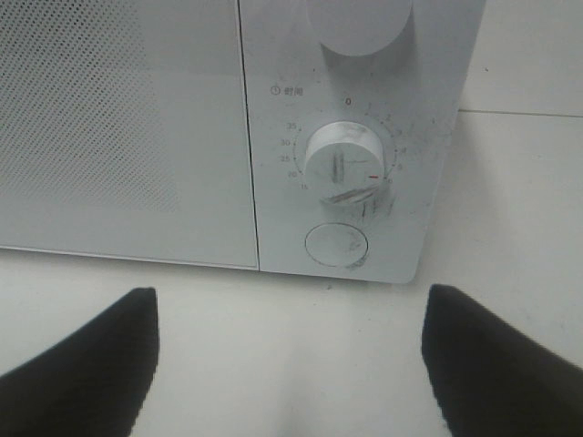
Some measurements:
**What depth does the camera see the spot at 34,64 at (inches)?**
The camera is 8.3 in from the spot at 34,64.

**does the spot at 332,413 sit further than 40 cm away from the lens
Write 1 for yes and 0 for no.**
0

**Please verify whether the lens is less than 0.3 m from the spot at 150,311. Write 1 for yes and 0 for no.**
1

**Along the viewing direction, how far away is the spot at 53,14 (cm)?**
Somewhere near 19.5 cm.

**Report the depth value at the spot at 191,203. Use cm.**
It's 25.4 cm away.

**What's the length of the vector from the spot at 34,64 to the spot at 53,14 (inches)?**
They're about 1.1 in apart.

